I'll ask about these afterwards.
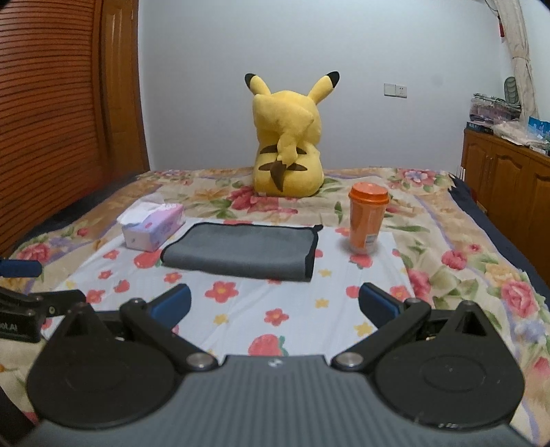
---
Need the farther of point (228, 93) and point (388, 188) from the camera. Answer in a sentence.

That would be point (228, 93).

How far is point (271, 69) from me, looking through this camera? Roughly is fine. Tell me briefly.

5 feet or so.

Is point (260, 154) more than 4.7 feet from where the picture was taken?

No

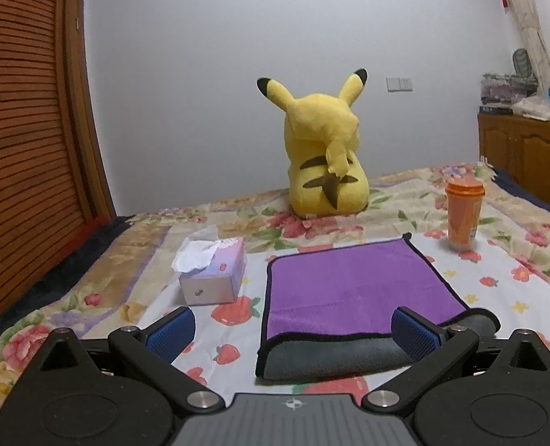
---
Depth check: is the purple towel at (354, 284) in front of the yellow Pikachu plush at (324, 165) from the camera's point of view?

Yes

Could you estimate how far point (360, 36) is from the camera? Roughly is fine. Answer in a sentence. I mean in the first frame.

The depth is 4 feet.

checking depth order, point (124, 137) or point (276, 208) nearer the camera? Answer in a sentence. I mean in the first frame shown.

I'd say point (276, 208).

